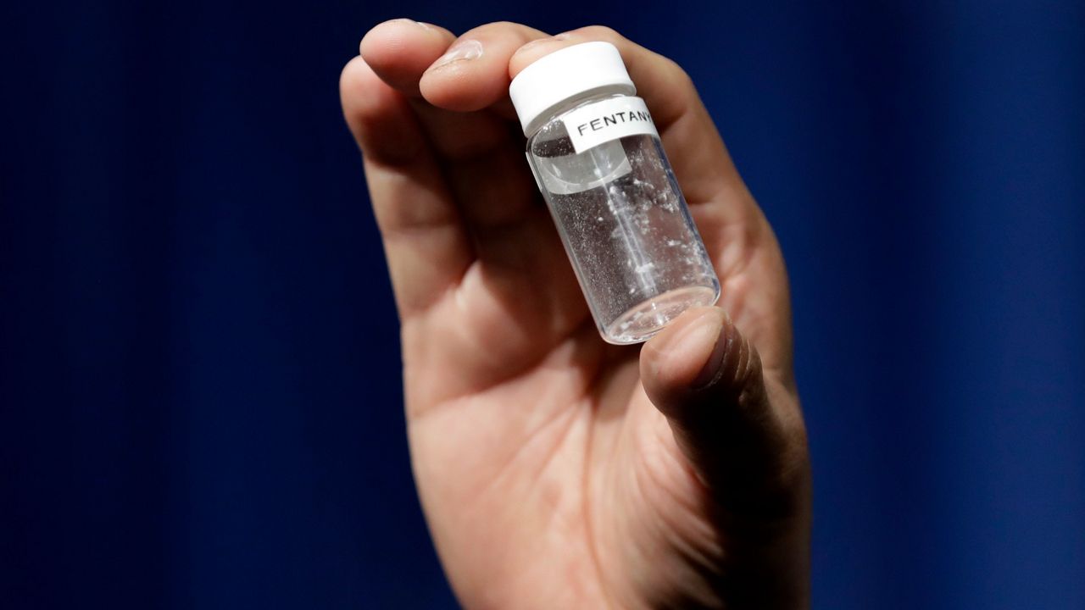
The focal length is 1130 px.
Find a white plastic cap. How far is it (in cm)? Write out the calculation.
Pixel: (566, 78)
Endpoints: (512, 99), (620, 58)
Span in pixels = √((620 - 512)² + (99 - 58)²) = 116 px
True span ≈ 2.2 cm
Distance from the camera = focal length · true span / span in pixels = 1130 · 2.2 / 116 = 21.4 cm
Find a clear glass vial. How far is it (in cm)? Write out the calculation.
Pixel: (611, 192)
Endpoints: (557, 51), (663, 327)
Span in pixels = √((663 - 557)² + (327 - 51)²) = 296 px
True span ≈ 5.8 cm
Distance from the camera = focal length · true span / span in pixels = 1130 · 5.8 / 296 = 22.1 cm
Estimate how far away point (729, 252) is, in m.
0.26
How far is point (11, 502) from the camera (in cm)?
30.3
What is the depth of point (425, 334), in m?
0.29
